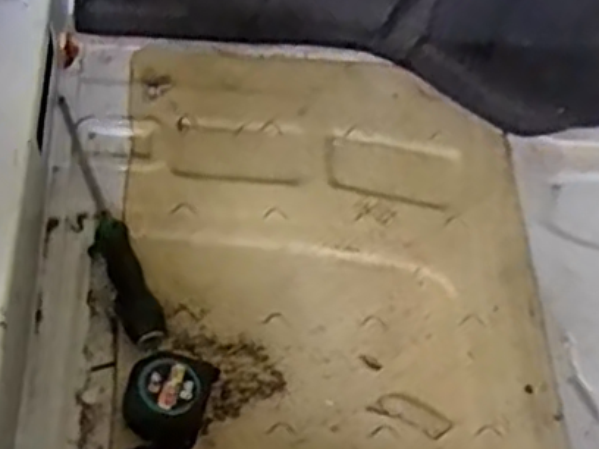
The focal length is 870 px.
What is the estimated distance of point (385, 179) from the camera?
828 mm

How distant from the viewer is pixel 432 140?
86.3 cm

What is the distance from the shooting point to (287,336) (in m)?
0.74

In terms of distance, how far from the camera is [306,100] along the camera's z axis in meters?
0.86

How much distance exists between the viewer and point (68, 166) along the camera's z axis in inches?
30.85

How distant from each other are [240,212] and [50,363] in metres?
0.22

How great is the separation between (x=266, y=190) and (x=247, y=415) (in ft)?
0.70

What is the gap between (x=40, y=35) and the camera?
756mm

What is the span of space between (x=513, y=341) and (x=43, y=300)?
39.4 cm

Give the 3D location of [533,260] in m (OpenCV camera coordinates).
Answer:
(0.203, 0.033, 0.804)

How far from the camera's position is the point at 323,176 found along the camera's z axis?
32.35 inches

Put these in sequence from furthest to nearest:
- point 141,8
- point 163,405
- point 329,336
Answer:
point 141,8 → point 329,336 → point 163,405

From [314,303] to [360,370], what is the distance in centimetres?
7.1

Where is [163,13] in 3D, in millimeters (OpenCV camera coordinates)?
(-135, -206, 872)

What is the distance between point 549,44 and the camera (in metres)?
0.87

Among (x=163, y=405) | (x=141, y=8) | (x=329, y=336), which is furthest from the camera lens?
(x=141, y=8)

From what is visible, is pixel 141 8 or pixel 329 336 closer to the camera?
pixel 329 336

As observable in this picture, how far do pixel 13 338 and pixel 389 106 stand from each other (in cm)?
43.4

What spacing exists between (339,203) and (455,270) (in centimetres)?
11.7

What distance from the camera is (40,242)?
0.73m

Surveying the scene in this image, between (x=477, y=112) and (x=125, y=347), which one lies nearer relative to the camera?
(x=125, y=347)

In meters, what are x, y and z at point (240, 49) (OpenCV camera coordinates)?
(-0.061, -0.174, 0.894)
